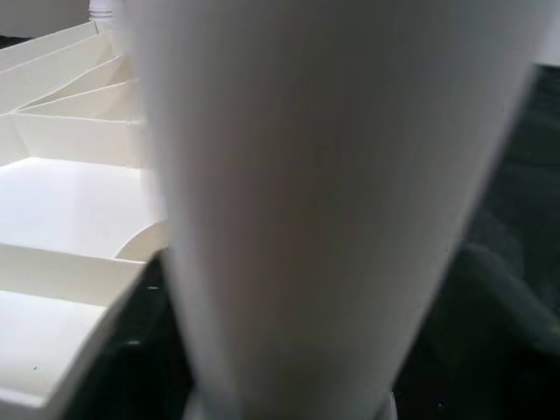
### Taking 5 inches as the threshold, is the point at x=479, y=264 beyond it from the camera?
no

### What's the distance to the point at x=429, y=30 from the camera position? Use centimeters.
4 centimeters

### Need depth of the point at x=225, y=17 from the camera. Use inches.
2 inches

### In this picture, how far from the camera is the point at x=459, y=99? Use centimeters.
5 centimeters

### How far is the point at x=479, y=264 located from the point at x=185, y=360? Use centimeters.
6 centimeters

